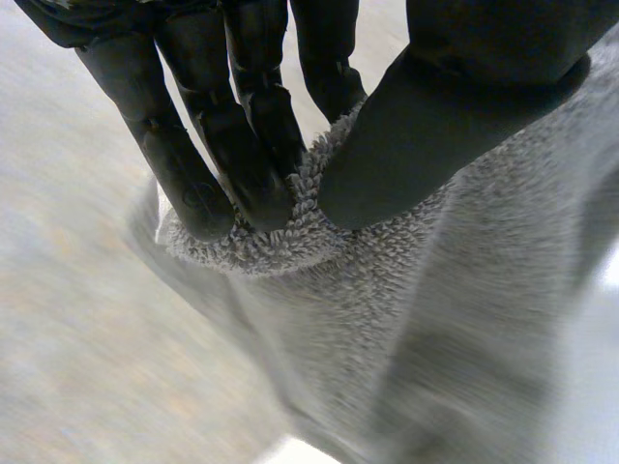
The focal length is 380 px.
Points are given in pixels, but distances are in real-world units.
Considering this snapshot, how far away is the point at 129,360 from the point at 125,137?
12.98 inches

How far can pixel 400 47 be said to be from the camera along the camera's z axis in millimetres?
693

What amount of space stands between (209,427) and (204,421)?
1.1cm

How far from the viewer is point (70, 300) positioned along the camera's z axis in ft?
1.754

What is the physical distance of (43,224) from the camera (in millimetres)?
534

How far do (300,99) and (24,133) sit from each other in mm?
414

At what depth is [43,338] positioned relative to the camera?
0.523 m

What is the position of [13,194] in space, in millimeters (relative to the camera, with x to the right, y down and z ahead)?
(-418, -57, 528)

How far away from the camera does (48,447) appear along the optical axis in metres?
0.513

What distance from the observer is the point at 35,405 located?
0.514 m

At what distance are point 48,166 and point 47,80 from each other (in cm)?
12.8

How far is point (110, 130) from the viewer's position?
565 mm

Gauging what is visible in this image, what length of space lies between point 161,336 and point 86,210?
0.704ft

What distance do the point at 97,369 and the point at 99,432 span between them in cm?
8.7

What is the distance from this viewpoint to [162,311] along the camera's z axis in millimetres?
562

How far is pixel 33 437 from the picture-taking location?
0.510m

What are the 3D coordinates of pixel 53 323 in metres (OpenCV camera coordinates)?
(-0.360, 0.124, 0.527)

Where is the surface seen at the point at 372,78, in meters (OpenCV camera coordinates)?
(0.111, -0.279, 0.674)
